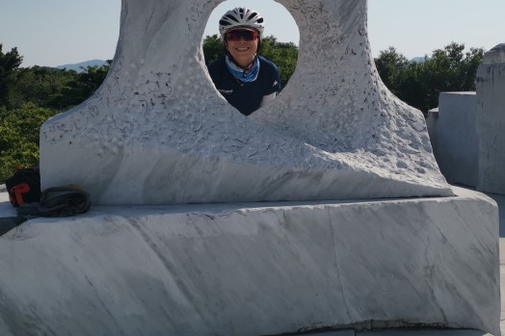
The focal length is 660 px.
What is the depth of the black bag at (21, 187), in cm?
334.4
